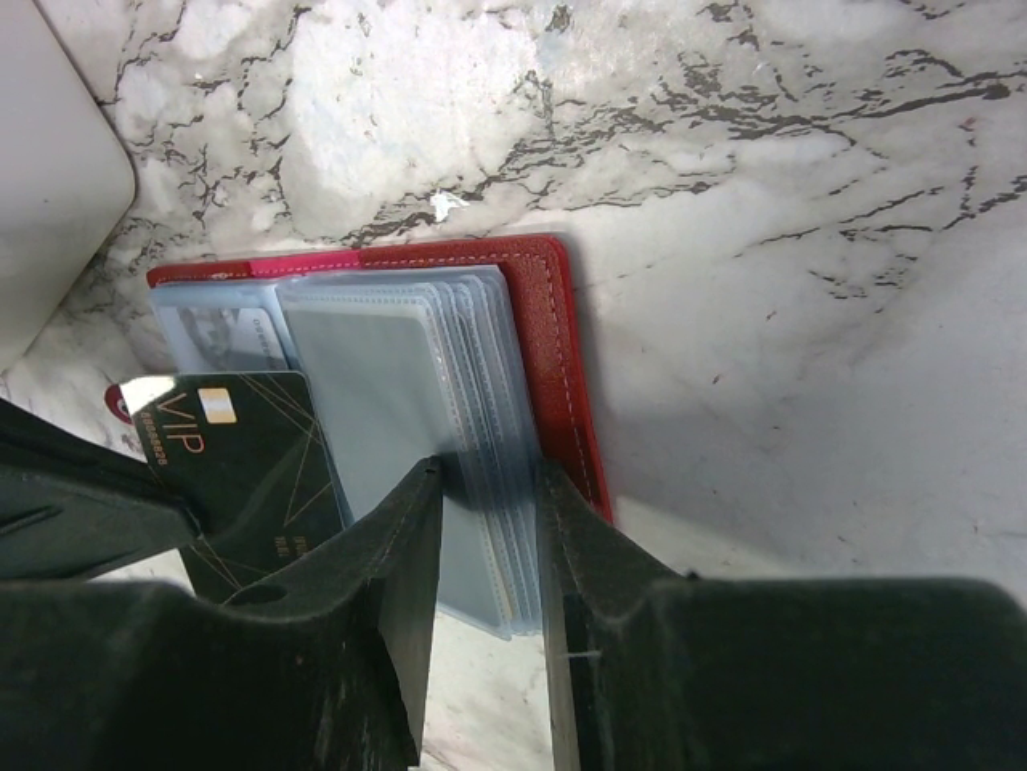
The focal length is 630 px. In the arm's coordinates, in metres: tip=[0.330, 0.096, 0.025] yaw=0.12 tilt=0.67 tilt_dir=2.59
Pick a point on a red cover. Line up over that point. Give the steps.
Red cover: at (533, 264)
Spot straight below the gripper: (494, 472)
Gap right in the image ≈ 0.007 m
Gap up in the image ≈ 0.049 m
Image right, in the arm's axes = (cos(yaw), sin(yaw)) = (cos(0.12), sin(0.12)) = (0.993, 0.120)
Image up, in the arm's axes = (-sin(yaw), cos(yaw)) = (-0.120, 0.993)
Move = gap right × image right + gap up × image up = 0.007 × (0.993, 0.120) + 0.049 × (-0.120, 0.993) = (0.001, 0.049) m
Target = tip + move = (0.330, 0.096) + (0.001, 0.049) = (0.331, 0.145) m
Distance to move = √(0.001² + 0.049²) = 0.049 m
Already lined up (within 0.02 m)? 0.049 ≥ 0.02, so no
